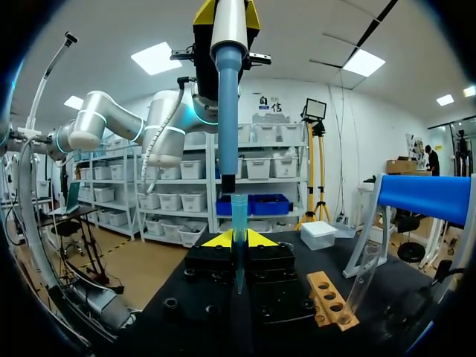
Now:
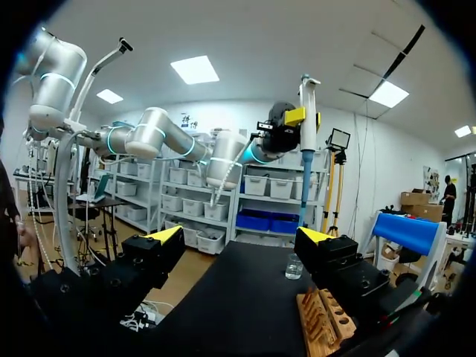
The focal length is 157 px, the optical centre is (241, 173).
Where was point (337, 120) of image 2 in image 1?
[311, 92]
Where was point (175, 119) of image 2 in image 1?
[143, 113]
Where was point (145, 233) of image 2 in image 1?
[129, 237]
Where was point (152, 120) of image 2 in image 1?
[92, 105]
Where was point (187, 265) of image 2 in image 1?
[172, 264]
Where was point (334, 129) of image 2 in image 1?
[308, 99]
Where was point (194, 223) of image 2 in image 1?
[175, 218]
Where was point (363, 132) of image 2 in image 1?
[339, 103]
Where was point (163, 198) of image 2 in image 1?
[139, 198]
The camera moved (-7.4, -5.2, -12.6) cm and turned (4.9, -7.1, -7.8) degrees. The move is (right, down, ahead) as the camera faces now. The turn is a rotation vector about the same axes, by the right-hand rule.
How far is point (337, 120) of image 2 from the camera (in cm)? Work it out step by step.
Match in image 1: (311, 92)
Lens distortion: too large to triangulate
Depth ~ 233.5 cm
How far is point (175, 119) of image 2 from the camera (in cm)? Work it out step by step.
Match in image 1: (143, 113)
Lens distortion: too large to triangulate
Depth ~ 288.6 cm
